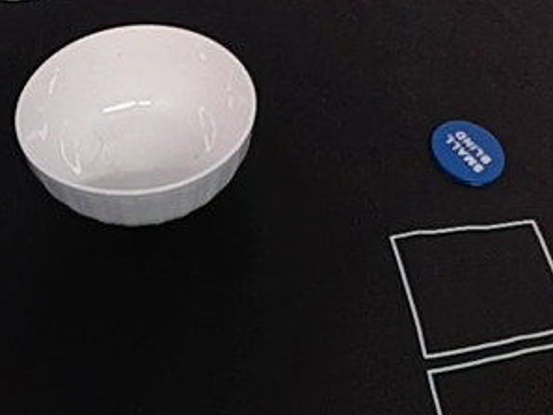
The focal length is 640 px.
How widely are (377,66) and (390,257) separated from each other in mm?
150

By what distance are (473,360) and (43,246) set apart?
23.2cm

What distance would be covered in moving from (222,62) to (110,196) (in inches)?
3.95

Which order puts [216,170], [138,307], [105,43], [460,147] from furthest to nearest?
1. [460,147]
2. [105,43]
3. [138,307]
4. [216,170]

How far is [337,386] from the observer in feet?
0.959

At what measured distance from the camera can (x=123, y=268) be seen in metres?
0.318

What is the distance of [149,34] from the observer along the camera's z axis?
13.11 inches

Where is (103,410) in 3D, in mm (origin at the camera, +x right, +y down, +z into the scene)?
(-79, 94, 274)

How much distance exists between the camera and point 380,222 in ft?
1.143

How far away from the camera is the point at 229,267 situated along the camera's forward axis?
32.4 cm

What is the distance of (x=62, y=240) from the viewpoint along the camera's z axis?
1.062ft

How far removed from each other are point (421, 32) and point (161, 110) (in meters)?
0.212

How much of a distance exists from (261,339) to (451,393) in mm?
98

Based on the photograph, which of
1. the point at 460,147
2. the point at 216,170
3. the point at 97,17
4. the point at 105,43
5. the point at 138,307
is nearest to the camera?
the point at 216,170

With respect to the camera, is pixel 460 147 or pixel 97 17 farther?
pixel 97 17

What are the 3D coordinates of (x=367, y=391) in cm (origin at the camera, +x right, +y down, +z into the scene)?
(4.5, 8.7, 29.2)

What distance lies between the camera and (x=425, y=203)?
14.14 inches

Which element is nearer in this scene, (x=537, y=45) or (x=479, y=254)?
(x=479, y=254)

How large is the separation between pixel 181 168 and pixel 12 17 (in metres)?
0.210

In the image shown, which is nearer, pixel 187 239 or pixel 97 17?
pixel 187 239

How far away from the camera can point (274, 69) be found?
413mm

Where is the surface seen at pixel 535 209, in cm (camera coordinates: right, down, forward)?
(15.7, 0.0, 36.4)

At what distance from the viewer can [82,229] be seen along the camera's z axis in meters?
0.329
